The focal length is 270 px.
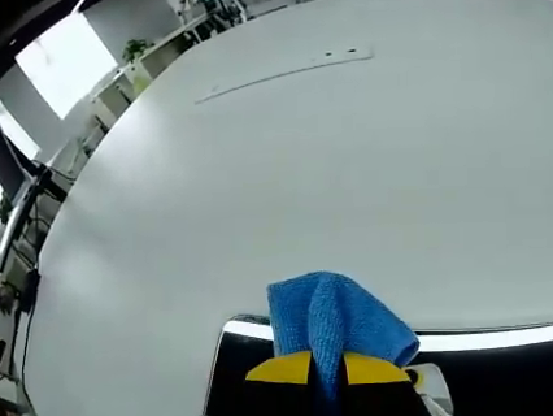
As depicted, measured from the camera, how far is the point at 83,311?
0.244m

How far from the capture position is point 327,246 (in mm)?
168

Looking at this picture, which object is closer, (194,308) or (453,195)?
(453,195)

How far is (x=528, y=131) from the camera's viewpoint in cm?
14.9

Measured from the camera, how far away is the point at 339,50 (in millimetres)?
335

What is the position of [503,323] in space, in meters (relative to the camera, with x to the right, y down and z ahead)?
(0.115, 0.057, 0.095)

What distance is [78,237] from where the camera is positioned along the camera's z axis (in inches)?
13.66

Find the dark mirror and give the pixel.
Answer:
(505, 384)

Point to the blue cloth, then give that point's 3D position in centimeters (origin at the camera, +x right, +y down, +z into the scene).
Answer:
(331, 321), at (2.2, 4.7, 10.4)

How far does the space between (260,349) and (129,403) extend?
0.138 m

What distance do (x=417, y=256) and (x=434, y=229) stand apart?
0.84 inches

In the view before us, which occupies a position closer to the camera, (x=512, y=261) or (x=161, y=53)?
(x=512, y=261)

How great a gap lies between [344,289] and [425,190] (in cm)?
9.6

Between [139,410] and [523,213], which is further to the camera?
[139,410]

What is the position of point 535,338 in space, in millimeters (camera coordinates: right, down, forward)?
(129, 64, 79)

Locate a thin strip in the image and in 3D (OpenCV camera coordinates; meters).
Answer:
(283, 65), at (0.005, -0.209, 0.364)

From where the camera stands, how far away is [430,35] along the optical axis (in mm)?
292

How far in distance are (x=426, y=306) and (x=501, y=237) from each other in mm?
66

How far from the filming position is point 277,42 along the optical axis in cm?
45.3

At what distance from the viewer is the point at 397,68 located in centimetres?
26.0
